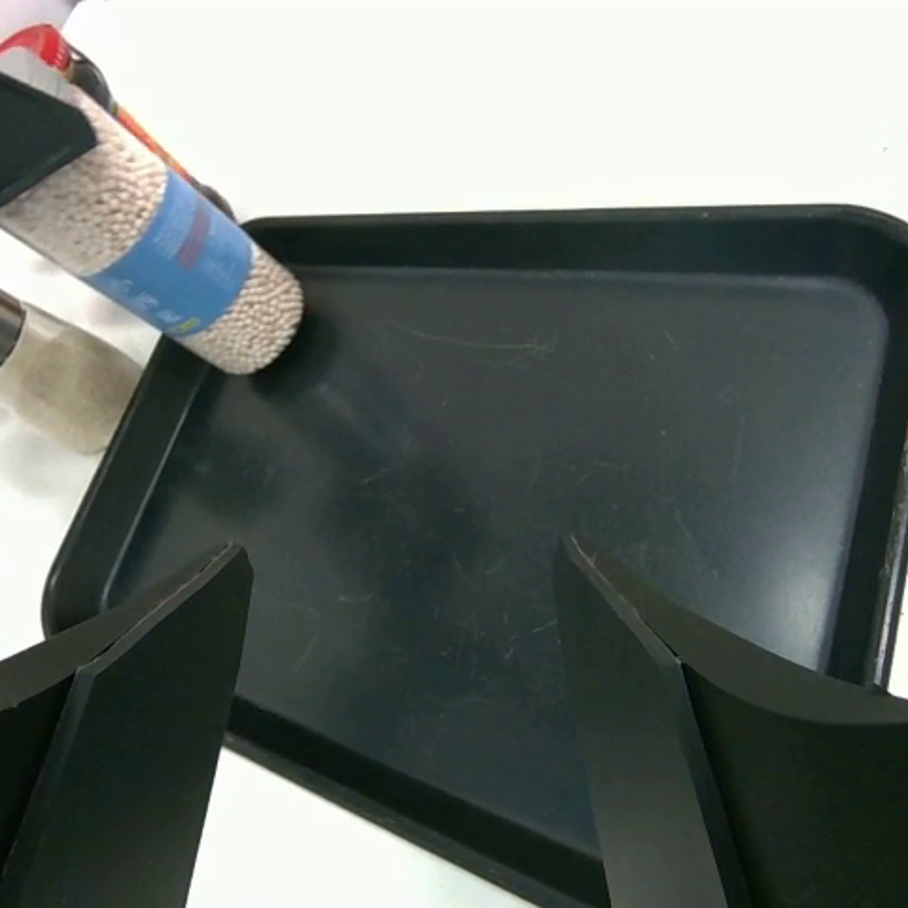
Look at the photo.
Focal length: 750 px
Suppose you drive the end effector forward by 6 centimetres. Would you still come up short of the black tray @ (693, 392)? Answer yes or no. Yes.
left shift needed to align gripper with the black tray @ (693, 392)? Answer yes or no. No.
